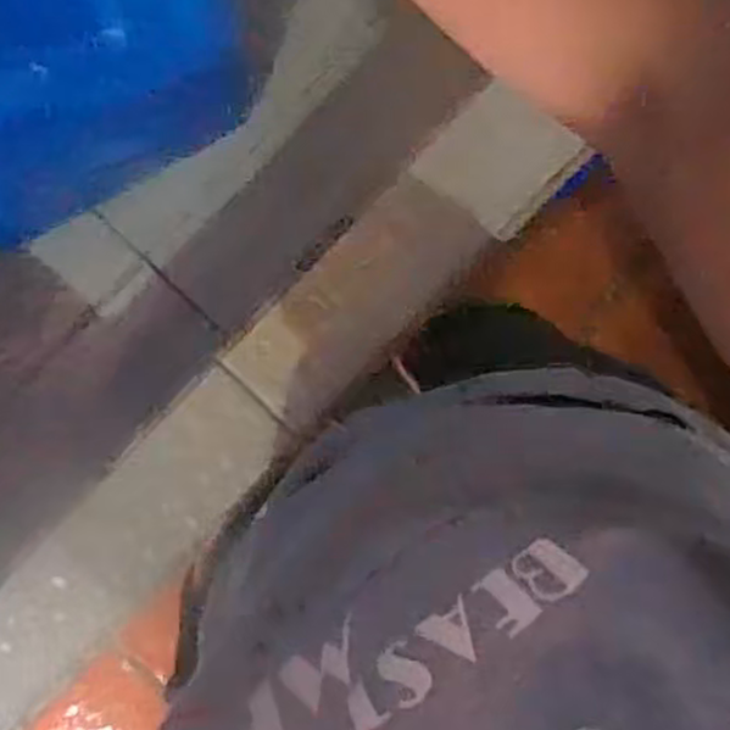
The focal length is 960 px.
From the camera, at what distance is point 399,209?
688 mm

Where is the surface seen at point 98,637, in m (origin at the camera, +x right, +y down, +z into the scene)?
(-0.201, 0.206, 0.701)

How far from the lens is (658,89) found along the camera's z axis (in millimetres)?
350

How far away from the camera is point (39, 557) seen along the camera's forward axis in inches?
27.63

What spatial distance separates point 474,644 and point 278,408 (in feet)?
1.442

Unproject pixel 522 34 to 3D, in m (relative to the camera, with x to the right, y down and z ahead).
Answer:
(0.058, -0.123, 0.369)

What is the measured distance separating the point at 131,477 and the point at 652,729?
1.796 feet

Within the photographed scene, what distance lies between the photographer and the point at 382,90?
0.842 meters

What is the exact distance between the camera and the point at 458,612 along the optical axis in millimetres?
268

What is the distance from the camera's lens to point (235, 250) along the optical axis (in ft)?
2.961

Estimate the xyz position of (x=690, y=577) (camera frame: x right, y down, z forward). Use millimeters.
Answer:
(81, 54, 243)

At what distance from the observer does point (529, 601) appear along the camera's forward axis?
26.6 centimetres

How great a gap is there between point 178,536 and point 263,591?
0.351 meters

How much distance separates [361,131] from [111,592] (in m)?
0.449

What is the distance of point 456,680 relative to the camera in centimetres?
25.8

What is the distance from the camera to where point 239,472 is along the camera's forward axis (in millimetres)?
700
